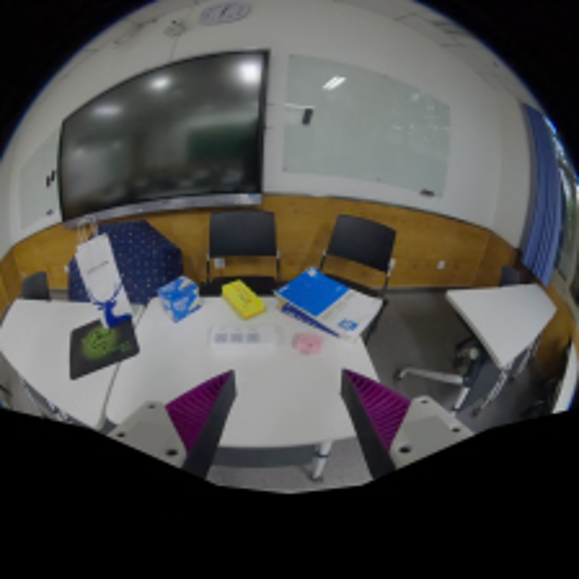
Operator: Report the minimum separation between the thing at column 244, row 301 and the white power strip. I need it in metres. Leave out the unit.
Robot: 0.064
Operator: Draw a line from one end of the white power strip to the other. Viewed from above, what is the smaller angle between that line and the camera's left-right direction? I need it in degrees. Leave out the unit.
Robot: 6
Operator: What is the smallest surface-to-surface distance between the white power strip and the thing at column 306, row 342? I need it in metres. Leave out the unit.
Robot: 0.051
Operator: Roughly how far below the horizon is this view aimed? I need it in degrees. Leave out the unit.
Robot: 34
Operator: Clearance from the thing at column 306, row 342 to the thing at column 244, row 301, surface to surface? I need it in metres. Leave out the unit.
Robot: 0.135
